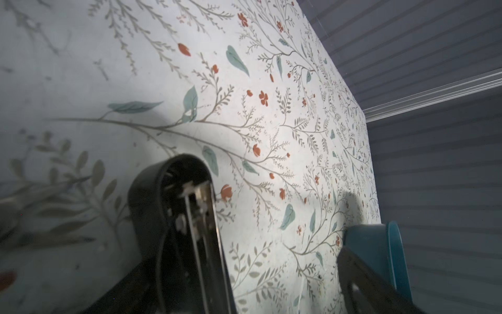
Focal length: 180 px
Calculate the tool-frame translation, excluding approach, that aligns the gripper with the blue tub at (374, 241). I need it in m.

The in-plane displacement from the gripper axis to the blue tub at (374, 241) amounts to 0.189 meters right and 0.140 meters down.

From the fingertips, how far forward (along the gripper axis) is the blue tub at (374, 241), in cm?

12.2 centimeters ahead.

